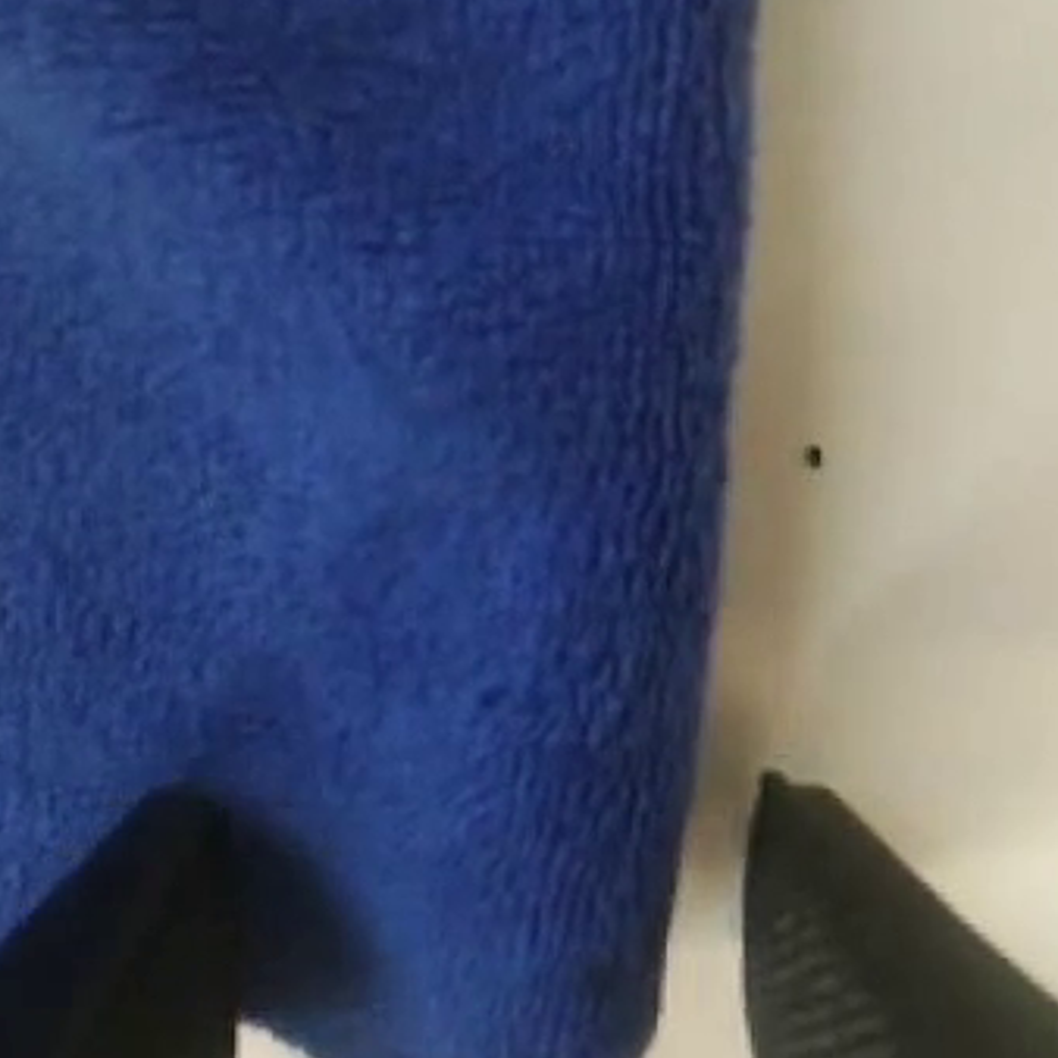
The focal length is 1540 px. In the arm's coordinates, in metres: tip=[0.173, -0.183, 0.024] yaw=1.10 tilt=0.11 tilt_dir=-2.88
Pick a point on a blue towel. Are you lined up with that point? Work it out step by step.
Blue towel: pixel (107, 277)
Where the gripper would land: (488, 898)
Offset right in the picture ≈ -0.029 m
Offset up in the picture ≈ 0.047 m
Picture right, in the arm's axes = (cos(yaw), sin(yaw)) = (cos(1.10), sin(1.10)) = (0.454, 0.891)
Picture up, in the arm's axes = (-sin(yaw), cos(yaw)) = (-0.891, 0.454)
Move = offset right * picture right + offset up * picture up = -0.029 * (0.454, 0.891) + 0.047 * (-0.891, 0.454) = (-0.055, -0.005) m
Target = tip + move = (0.173, -0.183) + (-0.055, -0.005) = (0.118, -0.188) m
Length of the move = sqrt((-0.055)^2 + (-0.005)^2) = 0.055 m
Lined up (within 0.02 m)? 0.055 >= 0.02, so no
